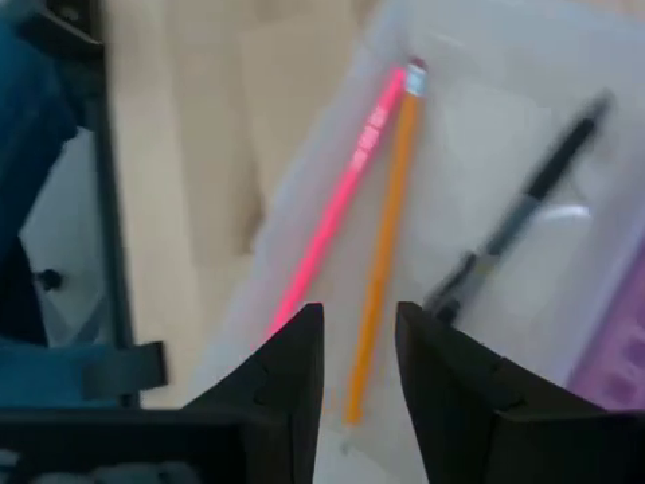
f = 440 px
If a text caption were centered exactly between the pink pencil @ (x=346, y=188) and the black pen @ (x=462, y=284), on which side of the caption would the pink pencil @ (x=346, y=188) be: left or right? left
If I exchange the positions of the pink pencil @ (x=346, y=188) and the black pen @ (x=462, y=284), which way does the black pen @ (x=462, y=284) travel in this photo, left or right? left
